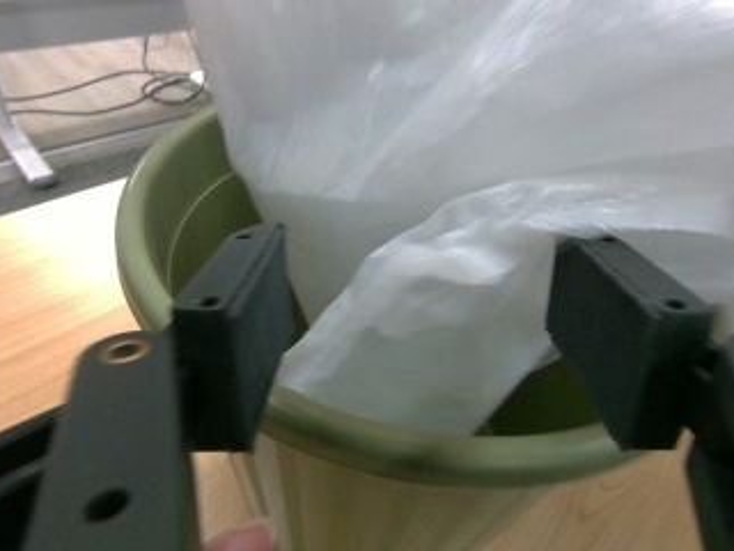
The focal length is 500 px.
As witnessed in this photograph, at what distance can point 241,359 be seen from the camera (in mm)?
78

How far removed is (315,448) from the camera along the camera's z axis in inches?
4.18

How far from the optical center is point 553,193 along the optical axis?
10.7 cm

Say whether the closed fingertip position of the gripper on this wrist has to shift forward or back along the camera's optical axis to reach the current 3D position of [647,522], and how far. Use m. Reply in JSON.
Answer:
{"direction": "forward", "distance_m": 0.194}

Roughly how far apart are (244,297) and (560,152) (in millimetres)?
85

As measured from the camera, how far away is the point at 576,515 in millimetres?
301

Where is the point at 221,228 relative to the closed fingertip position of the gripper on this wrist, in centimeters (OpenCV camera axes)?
(-7.7, -1.7, 12.7)

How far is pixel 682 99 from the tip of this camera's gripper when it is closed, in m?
0.071

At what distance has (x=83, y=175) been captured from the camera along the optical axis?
1.548m

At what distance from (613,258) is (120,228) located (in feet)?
0.458

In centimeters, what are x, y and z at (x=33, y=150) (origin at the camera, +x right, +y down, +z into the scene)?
(-100.6, -37.8, 154.5)

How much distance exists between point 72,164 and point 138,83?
1.991 ft

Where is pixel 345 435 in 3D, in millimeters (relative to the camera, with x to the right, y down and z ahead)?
(-4, 33, 105)

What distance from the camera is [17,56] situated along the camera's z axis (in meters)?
2.071

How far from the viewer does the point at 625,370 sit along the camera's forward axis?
3.07 inches

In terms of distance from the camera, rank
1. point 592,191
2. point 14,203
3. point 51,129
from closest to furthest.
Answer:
point 592,191
point 14,203
point 51,129

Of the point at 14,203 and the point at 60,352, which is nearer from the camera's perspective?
the point at 60,352

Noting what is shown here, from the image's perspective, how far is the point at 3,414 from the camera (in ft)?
1.039

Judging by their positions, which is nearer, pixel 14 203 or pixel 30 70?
pixel 14 203

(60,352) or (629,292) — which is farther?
(60,352)

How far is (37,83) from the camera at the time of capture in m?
1.928

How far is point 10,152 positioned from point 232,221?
1.665m

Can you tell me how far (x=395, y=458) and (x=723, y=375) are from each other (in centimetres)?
6.1

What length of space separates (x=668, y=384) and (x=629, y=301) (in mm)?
14

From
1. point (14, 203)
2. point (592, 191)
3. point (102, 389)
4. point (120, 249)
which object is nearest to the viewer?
point (102, 389)

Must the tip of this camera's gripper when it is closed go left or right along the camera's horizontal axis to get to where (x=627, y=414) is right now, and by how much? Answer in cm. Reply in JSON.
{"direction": "right", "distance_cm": 3.2}

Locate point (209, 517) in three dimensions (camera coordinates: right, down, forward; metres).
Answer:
(-0.088, 0.136, 0.283)
